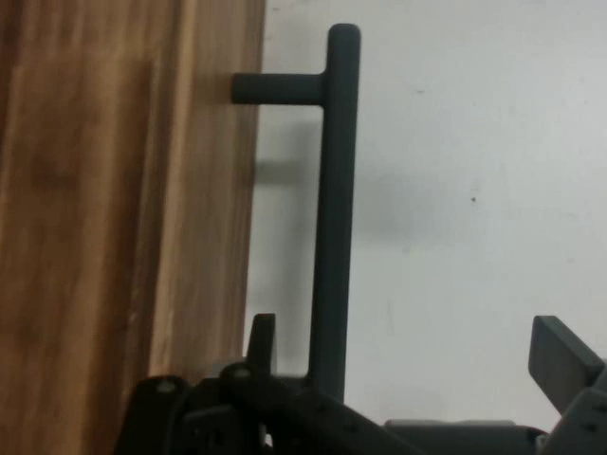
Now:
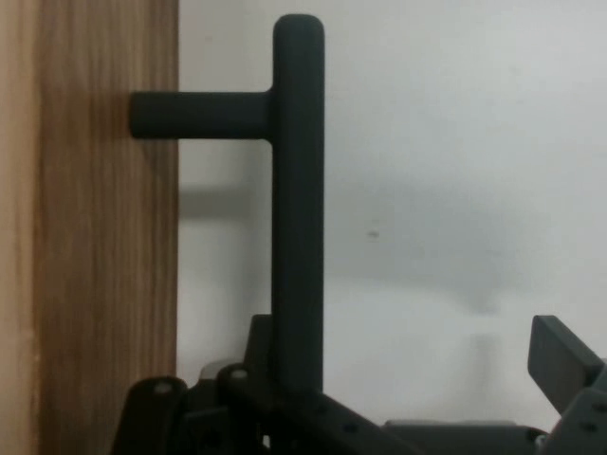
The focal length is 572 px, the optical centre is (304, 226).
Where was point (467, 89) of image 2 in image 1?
[544, 89]
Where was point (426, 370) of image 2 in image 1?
[510, 306]
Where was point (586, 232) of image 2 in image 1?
out of view
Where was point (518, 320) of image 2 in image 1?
[587, 269]
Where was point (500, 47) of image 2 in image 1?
[570, 59]
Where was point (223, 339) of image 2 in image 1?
hidden
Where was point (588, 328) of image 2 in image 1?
out of view
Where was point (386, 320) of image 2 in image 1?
[477, 266]
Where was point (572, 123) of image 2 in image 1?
out of view
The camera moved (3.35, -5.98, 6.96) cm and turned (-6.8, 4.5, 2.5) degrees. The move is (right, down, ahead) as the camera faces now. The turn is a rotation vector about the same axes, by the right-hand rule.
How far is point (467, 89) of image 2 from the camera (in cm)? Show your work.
Same point in image 1: (544, 89)
Lens distortion: small
Corrected for the turn = (544, 89) rotated by (6.8, -4.5, -2.5) degrees = (493, 10)
Shift in y = 10 - 89 = -79 px
Pixels from centre = 10 - 226 = -216 px
Depth = (focal length × move down - pixels from centre × move ahead) / shift = (572 × (-5.98) - (-216) × 6.96) / (-79) = (-3420.56 - (-1503.36)) / (-79) = -1917.2 / (-79) = 24.3 cm
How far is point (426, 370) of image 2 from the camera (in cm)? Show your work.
Same point in image 1: (510, 306)
Lens distortion: small
Corrected for the turn = (510, 306) rotated by (6.8, -4.5, -2.5) degrees = (461, 229)
Shift in y = 229 - 370 = -141 px
Pixels from centre = 229 - 226 = 3 px
Depth = (focal length × move down - pixels from centre × move ahead) / shift = (572 × (-5.98) - 3 × 6.96) / (-141) = (-3420.56 - 20.88) / (-141) = -3441.44 / (-141) = 24.4 cm
